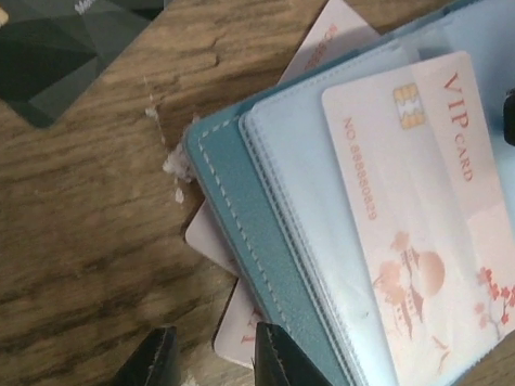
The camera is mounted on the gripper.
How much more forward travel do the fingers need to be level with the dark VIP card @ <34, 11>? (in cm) 3.6 cm
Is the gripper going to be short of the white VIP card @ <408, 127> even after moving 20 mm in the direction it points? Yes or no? yes
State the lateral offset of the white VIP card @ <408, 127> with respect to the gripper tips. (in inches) 2.0 in to the right
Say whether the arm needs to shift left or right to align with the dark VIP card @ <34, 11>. left
